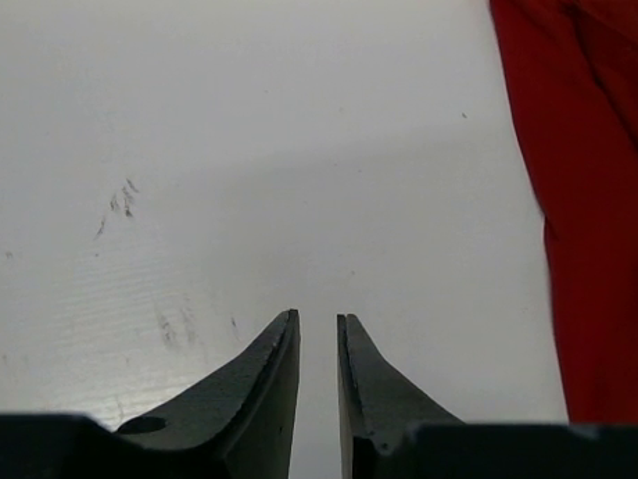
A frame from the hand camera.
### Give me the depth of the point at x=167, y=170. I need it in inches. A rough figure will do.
14 in.

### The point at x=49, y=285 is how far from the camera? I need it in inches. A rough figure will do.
13 in.

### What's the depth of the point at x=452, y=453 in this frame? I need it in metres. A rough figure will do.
0.03 m.

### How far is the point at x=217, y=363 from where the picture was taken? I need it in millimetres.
315 mm.

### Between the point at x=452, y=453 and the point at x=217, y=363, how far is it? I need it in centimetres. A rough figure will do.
30 cm.

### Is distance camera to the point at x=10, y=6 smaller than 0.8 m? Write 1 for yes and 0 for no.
1

